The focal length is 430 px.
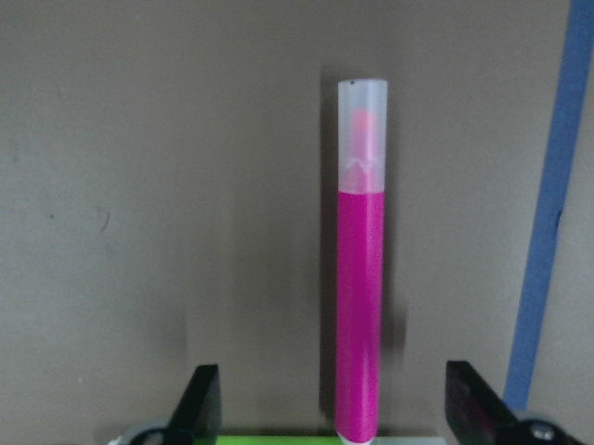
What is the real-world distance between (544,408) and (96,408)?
17.8 cm

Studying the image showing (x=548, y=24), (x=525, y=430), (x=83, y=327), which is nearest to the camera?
(x=525, y=430)

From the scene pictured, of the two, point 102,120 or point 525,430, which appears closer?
point 525,430

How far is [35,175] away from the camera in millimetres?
151

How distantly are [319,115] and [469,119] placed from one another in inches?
1.99

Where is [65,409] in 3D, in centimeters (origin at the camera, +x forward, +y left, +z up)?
(17.2, 9.4, -7.5)

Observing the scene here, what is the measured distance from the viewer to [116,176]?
151mm

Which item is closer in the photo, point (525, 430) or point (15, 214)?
point (525, 430)

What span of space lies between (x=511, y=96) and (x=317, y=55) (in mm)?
66

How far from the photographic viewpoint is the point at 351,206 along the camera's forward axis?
5.59 inches

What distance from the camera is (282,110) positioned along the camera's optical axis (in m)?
0.146

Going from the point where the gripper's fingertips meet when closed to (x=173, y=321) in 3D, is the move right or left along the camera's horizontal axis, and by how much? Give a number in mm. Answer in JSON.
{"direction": "left", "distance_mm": 59}

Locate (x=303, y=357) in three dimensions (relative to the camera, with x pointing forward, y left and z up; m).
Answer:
(0.166, -0.002, -0.052)

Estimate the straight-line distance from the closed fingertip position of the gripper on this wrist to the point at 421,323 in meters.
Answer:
0.040

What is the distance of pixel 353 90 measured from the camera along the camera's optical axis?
13.6 cm

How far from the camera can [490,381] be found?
0.551ft

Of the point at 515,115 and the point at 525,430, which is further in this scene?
the point at 515,115

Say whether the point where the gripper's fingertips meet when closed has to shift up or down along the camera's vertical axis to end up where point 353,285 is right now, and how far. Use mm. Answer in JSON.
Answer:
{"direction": "up", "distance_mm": 36}

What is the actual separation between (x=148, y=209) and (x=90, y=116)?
1.45 inches

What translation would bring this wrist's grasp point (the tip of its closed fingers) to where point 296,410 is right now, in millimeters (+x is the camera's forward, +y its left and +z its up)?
(11, 13, -17)

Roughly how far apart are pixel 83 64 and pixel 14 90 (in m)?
0.026

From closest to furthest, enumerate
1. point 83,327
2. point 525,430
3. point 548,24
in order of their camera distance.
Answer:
point 525,430, point 548,24, point 83,327

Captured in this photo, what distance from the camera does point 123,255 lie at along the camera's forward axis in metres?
0.158

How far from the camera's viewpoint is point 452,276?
0.159 m

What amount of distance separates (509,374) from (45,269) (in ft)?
0.592

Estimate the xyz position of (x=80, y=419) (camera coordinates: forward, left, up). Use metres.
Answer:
(0.173, 0.088, -0.080)

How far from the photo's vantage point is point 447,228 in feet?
0.507
